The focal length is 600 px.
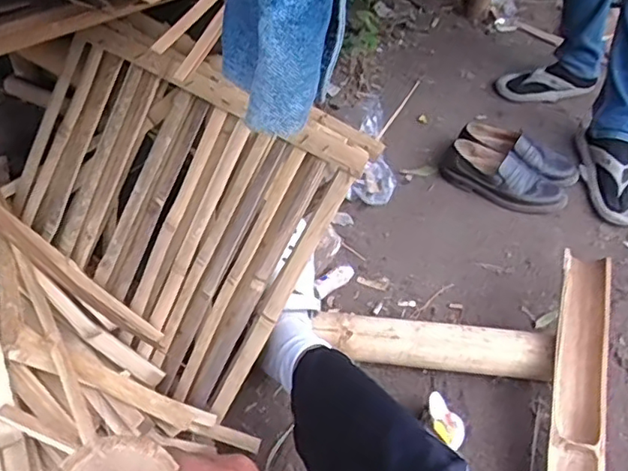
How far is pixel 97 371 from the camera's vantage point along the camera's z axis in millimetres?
830

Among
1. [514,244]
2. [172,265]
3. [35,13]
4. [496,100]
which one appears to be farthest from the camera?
[496,100]

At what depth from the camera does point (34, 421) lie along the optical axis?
76.3 cm

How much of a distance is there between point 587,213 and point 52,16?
1.183 meters

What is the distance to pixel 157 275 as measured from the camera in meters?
0.874

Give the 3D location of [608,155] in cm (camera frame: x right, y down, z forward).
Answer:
(66.7, -18.2, 137.3)

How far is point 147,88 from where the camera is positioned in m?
0.865

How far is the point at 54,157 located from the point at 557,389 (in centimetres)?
86.8

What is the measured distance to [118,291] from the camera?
0.898 m

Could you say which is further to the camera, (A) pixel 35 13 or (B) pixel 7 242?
(B) pixel 7 242

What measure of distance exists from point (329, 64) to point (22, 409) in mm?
701

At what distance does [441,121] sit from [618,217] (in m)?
0.470

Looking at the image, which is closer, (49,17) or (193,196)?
(49,17)

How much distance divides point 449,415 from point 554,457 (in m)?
0.154

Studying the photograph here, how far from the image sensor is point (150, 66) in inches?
33.40

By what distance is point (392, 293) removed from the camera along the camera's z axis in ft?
3.719

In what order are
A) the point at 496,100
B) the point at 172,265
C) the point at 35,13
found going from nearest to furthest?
the point at 35,13 < the point at 172,265 < the point at 496,100

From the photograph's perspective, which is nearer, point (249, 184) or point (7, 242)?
point (249, 184)

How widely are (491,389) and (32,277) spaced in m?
0.757

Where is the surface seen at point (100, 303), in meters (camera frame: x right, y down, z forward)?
(-0.314, 0.100, 0.873)

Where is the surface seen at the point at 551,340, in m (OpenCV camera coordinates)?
(0.396, 0.175, 1.023)

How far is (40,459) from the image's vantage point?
0.810m

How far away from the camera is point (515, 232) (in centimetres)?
128.0
